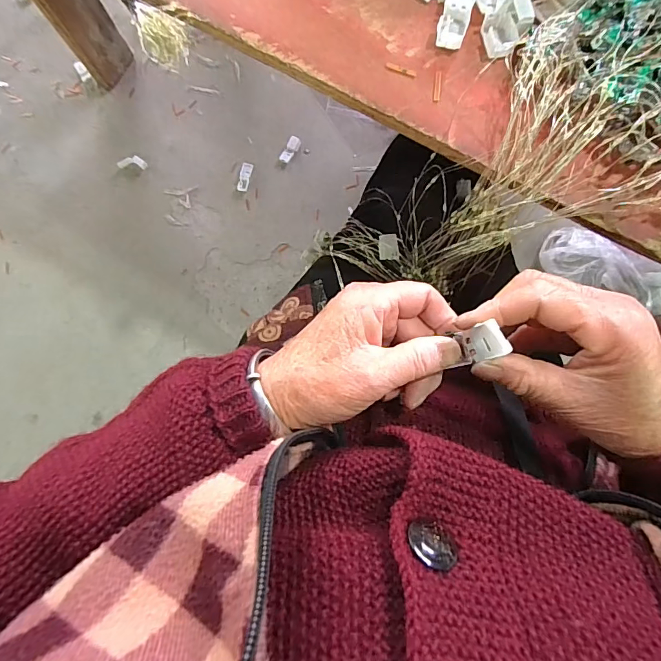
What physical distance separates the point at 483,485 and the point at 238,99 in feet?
2.877

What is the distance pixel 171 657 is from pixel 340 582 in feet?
0.197

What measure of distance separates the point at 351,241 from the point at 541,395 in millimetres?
291

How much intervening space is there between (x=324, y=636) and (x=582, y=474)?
23.1 centimetres

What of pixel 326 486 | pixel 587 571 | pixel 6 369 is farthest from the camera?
pixel 6 369

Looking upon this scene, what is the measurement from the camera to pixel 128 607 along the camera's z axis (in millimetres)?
144

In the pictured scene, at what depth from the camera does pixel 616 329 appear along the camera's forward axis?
19.7 cm

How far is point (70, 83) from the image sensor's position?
0.872m

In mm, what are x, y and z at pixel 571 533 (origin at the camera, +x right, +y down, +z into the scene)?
(103, 86, 184)

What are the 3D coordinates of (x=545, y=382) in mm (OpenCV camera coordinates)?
(111, 26, 219)

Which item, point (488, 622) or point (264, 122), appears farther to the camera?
point (264, 122)

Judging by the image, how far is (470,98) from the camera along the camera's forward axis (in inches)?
11.06

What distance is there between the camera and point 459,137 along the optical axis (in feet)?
0.905

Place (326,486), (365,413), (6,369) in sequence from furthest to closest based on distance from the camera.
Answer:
(6,369)
(365,413)
(326,486)

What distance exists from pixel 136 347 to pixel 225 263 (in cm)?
22.0

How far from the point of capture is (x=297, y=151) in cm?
84.7

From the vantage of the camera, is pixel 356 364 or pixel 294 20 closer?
pixel 356 364

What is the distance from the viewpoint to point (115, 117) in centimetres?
86.2

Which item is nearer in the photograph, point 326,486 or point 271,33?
point 326,486

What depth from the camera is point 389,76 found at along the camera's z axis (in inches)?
11.13

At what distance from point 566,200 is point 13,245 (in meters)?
0.934

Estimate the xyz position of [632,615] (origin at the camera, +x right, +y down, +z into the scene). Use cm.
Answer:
(10.9, 10.2, 15.6)

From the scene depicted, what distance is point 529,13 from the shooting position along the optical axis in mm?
270
